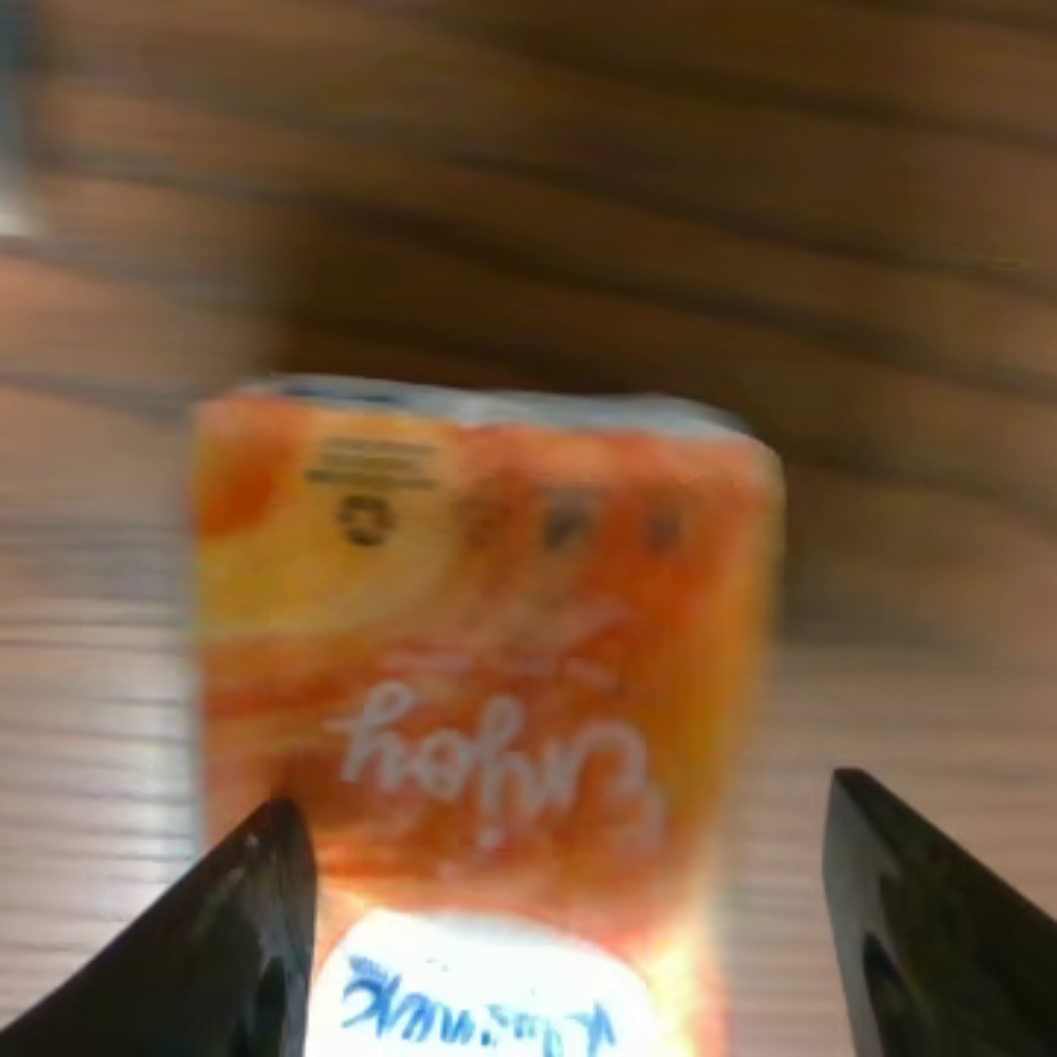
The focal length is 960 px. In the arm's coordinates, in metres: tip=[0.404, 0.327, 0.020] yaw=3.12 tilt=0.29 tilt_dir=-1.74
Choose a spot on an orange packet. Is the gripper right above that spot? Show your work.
Orange packet: at (480, 706)
Spot straight below the gripper: (540, 854)
Gap right in the picture ~ -0.005 m
Gap up in the picture ~ 0.017 m
Picture right, in the arm's axes = (cos(yaw), sin(yaw)) = (cos(3.12), sin(3.12)) = (-1.000, 0.022)
Picture up, in the arm's axes = (-sin(yaw), cos(yaw)) = (-0.022, -1.000)
Move = gap right * picture right + gap up * picture up = -0.005 * (-1.000, 0.022) + 0.017 * (-0.022, -1.000) = (0.005, -0.017) m
Goal = tip + move = (0.404, 0.327) + (0.005, -0.017) = (0.409, 0.310) m
Length of the move = sqrt(0.005**2 + (-0.017)**2) = 0.018 m
Lined up (within 0.02 m)? 0.018 < 0.02, so yes
